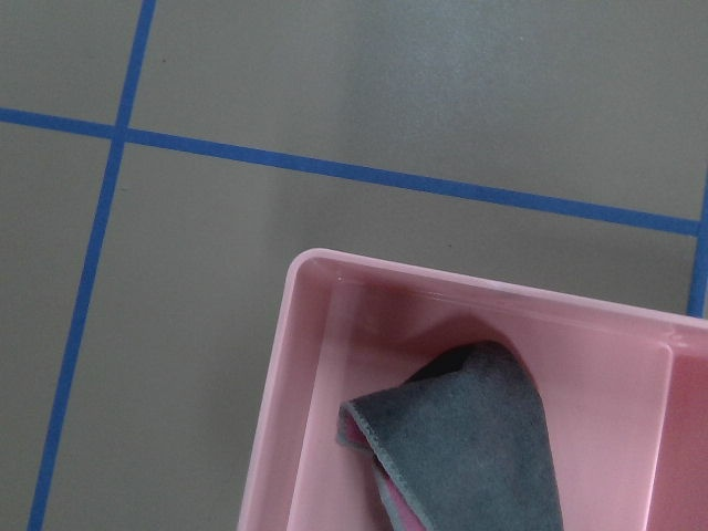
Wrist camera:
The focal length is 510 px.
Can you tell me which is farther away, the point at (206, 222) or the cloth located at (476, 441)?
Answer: the point at (206, 222)
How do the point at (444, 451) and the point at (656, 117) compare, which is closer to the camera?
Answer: the point at (444, 451)
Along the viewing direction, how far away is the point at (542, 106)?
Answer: 34.5 cm
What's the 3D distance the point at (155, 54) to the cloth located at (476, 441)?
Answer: 33.8 cm
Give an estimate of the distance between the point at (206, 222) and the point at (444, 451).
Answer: 21.6 cm
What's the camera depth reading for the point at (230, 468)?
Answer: 34.6 cm
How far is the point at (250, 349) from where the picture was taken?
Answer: 35.0 cm
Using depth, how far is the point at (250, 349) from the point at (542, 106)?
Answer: 25.7 cm
